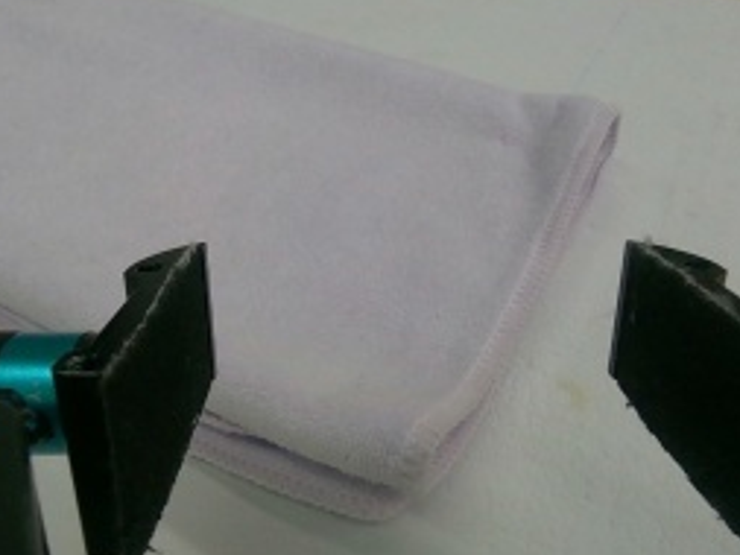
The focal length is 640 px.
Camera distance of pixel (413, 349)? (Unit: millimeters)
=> ~188 mm
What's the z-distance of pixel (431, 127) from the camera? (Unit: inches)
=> ~10.6 in
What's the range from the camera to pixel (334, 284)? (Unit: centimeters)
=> ~20.5 cm
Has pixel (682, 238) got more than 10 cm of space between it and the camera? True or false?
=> true
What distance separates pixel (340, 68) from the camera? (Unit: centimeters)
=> ~30.5 cm
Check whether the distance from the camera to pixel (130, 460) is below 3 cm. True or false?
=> false
